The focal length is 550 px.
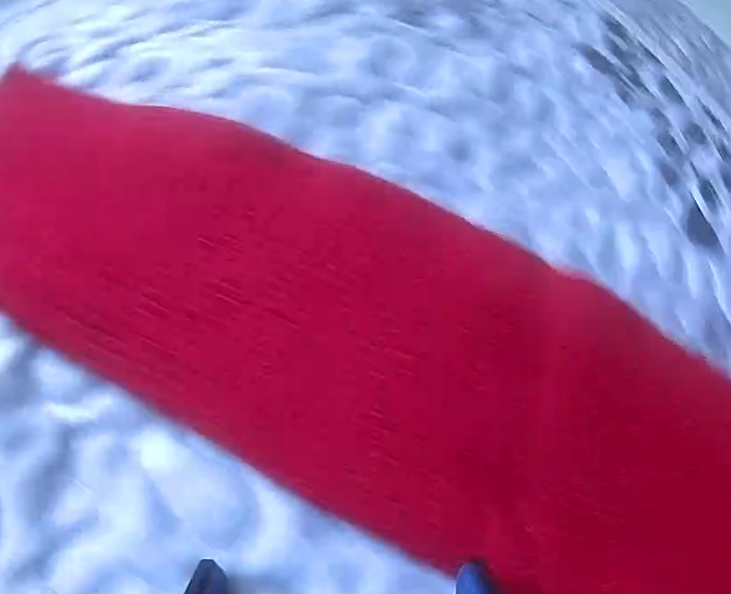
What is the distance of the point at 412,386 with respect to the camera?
0.483ft

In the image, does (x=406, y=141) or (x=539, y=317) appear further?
(x=406, y=141)

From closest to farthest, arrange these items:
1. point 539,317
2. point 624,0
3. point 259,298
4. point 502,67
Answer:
point 259,298 < point 539,317 < point 502,67 < point 624,0

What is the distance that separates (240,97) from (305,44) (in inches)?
1.73

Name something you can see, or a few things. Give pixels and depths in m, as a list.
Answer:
- white quilted bedspread (1, 500): 0.106 m
- long red sleeve (386, 354): 0.150 m

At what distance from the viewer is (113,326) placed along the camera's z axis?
0.437ft

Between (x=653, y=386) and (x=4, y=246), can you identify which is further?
(x=653, y=386)

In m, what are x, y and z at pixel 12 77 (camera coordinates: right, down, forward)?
(-0.128, -0.092, 0.166)

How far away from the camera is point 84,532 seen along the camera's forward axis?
0.108 metres

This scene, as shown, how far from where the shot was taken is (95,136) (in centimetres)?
16.0

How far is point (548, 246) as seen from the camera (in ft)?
0.626

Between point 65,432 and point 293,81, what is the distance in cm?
14.4

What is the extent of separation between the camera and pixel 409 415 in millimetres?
143

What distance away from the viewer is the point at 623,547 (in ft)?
0.465

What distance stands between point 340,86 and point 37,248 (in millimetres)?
121

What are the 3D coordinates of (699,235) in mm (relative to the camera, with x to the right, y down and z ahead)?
(157, -38, 227)

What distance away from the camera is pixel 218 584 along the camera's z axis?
10.4cm

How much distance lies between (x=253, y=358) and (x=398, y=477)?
4.8 cm
